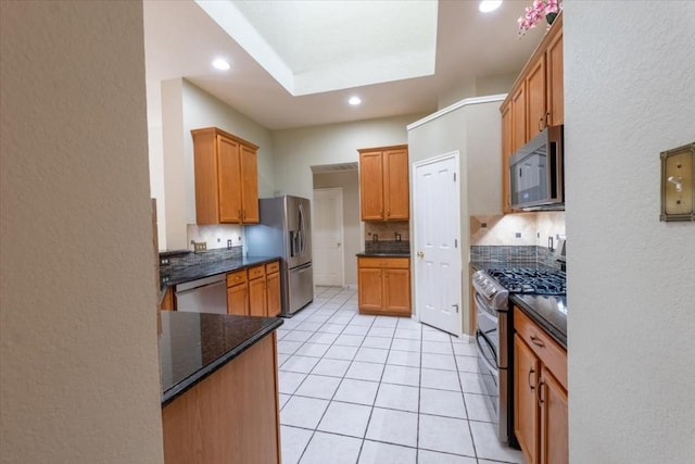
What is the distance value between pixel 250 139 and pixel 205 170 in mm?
1354

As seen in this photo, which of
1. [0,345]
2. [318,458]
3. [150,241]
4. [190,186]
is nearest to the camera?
[0,345]

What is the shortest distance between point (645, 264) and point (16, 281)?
3.42ft

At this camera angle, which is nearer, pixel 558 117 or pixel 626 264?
pixel 626 264

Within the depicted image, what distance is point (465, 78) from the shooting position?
11.6ft

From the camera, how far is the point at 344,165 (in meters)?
5.27

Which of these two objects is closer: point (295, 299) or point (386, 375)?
point (386, 375)

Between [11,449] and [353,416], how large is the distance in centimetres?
204

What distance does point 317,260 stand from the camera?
652cm

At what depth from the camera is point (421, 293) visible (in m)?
3.87

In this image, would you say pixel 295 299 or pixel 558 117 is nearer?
pixel 558 117

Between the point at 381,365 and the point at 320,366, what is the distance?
0.57 metres

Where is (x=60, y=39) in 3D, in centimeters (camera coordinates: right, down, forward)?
(-41, -28, 43)

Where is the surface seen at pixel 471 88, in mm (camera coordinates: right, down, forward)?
(1449, -1670, 3496)

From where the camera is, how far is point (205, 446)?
944 millimetres

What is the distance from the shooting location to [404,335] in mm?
3541

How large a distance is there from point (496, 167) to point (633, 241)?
2.74m

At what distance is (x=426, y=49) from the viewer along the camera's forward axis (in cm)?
348

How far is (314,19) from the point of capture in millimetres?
3090

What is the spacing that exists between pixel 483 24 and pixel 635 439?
3.03 meters

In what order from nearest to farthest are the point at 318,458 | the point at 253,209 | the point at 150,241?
the point at 150,241, the point at 318,458, the point at 253,209

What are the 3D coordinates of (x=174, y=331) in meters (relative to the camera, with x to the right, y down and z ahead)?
(-0.72, 0.41, 1.24)

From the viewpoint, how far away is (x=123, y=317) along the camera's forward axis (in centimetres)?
52
